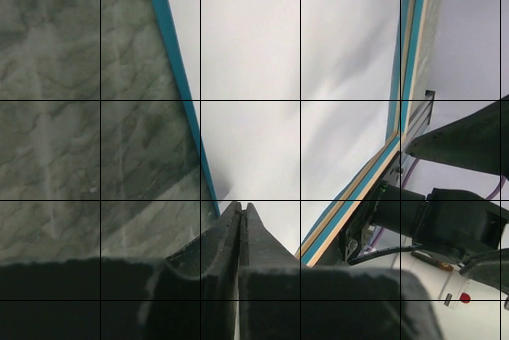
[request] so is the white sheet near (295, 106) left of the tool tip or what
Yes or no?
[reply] No.
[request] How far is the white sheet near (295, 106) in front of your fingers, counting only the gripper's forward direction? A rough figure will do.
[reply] ~4 in.
